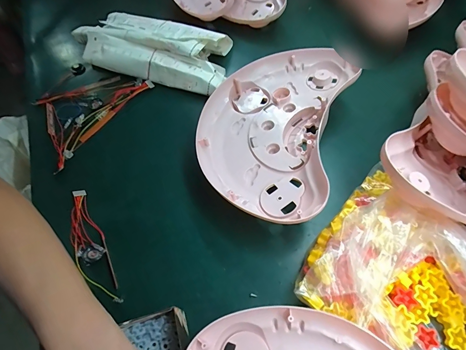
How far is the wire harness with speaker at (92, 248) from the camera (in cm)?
42.1
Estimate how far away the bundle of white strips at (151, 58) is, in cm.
59.8
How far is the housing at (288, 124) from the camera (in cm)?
48.2
